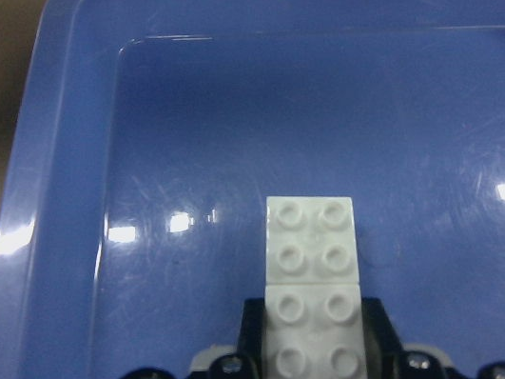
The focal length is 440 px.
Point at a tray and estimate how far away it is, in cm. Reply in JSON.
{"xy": [40, 129], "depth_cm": 15.8}
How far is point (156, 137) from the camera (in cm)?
19.6
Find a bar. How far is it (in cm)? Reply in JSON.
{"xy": [311, 252], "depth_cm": 15.5}
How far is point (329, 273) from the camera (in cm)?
15.1
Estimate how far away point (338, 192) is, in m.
0.19
